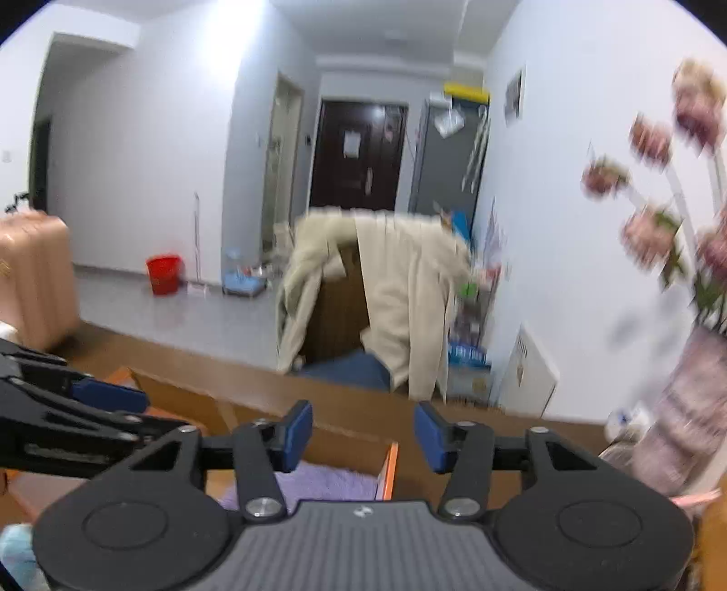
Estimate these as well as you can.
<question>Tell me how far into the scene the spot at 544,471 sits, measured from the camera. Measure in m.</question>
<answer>0.065 m</answer>
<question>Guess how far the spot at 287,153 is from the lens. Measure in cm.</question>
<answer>354.2 cm</answer>
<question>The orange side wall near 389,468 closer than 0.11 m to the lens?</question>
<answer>no</answer>
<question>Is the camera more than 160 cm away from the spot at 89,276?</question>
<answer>yes</answer>
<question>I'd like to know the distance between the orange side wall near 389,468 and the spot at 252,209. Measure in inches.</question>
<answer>124.1 in</answer>
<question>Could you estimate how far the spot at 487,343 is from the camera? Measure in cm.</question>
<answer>175.2 cm</answer>
